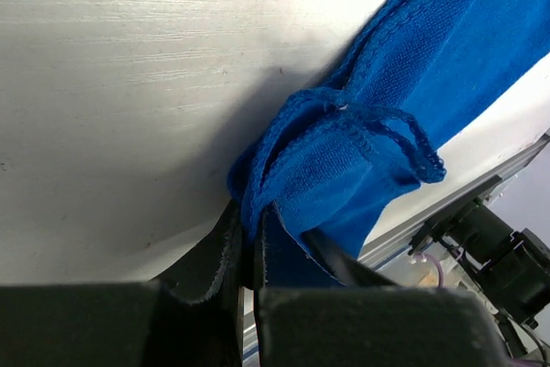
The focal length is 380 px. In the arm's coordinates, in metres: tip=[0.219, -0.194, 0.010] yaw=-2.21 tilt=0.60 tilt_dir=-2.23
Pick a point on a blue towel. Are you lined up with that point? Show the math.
Blue towel: at (352, 142)
Where the gripper would land if lowered straight down: (249, 193)
Gap right in the picture ≈ 0.039 m
Gap up in the picture ≈ 0.018 m
Picture right, in the arm's axes = (cos(yaw), sin(yaw)) = (cos(-2.21), sin(-2.21)) = (-0.597, -0.803)
Picture up, in the arm's axes = (-sin(yaw), cos(yaw)) = (0.803, -0.597)
Move = gap right · picture right + gap up · picture up = 0.039 · (-0.597, -0.803) + 0.018 · (0.803, -0.597) = (-0.009, -0.042) m
Goal = tip + move = (0.219, -0.194) + (-0.009, -0.042) = (0.210, -0.236) m
Length of the move = √((-0.009)² + (-0.042)²) = 0.043 m
Lined up (within 0.02 m)? 0.043 ≥ 0.02, so no
